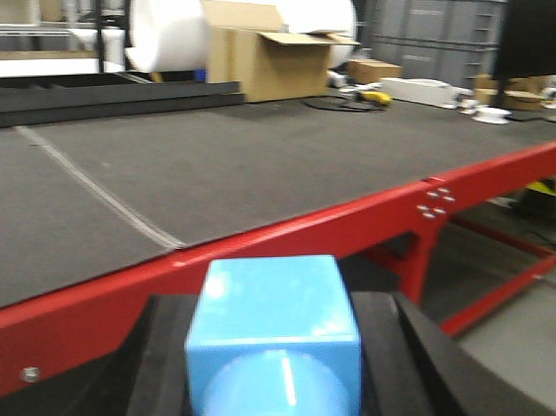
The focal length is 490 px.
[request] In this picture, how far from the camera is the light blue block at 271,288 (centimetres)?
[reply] The light blue block at 271,288 sits about 10.3 centimetres away.
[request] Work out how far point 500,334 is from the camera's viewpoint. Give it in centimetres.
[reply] It's roughly 251.8 centimetres from the lens.
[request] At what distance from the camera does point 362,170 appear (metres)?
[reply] The depth is 1.058 metres.
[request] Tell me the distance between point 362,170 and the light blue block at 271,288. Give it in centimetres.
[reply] I'd say 97.7 centimetres.
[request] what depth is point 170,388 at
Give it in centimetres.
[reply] Approximately 8.7 centimetres.
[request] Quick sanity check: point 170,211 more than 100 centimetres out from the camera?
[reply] no
